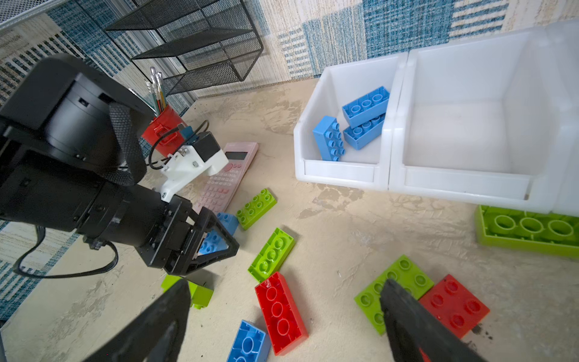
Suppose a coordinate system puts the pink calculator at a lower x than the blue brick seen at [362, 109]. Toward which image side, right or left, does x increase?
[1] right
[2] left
1
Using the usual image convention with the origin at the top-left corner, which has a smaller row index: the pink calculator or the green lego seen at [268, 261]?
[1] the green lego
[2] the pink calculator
2
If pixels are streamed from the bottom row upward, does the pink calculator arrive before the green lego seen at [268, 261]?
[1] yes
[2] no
2
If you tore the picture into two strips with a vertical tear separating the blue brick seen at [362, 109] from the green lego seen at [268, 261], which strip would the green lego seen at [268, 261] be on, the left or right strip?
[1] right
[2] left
2
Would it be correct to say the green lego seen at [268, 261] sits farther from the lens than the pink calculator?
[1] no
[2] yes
1
